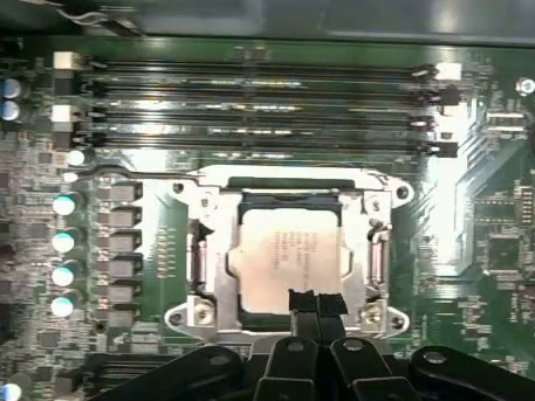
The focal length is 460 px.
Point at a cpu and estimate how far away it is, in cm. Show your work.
Location: (286, 258)
Edge pixels: (227, 261), (340, 261)
Span in pixels = 340 - 227 = 113 px
True span ~ 4.6 cm
Depth = focal length * true span / span in pixels = 460 * 4.6 / 113 = 18.7 cm
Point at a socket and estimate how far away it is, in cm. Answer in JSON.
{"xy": [289, 177], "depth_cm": 19.5}
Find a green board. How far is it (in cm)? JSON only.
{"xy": [523, 237], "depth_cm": 20.0}
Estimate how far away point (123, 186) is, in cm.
19.0
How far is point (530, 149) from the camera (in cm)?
19.9
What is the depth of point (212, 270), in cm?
18.9
